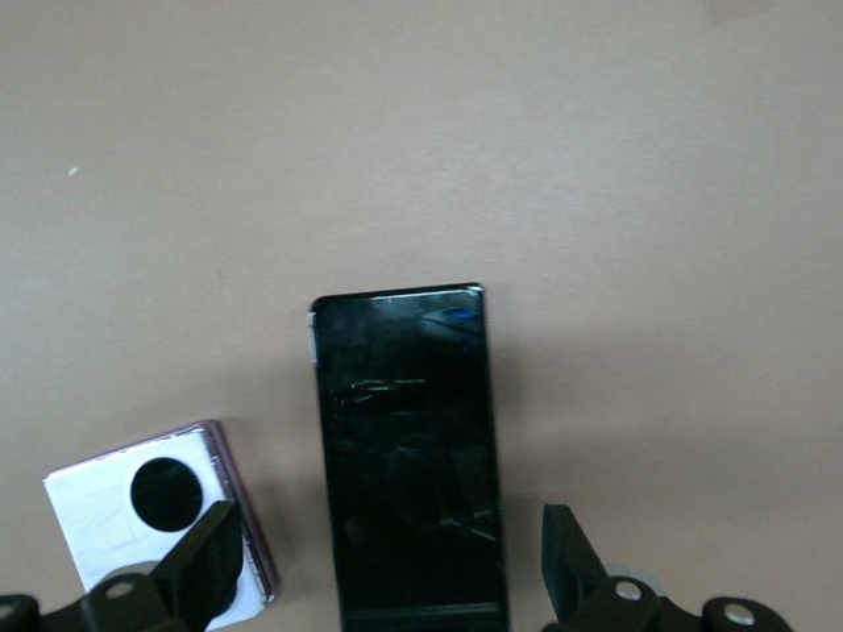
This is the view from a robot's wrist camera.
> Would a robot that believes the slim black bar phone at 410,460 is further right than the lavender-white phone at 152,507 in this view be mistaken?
no
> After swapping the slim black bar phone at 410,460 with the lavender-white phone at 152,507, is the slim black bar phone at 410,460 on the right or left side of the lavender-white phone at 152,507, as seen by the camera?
left
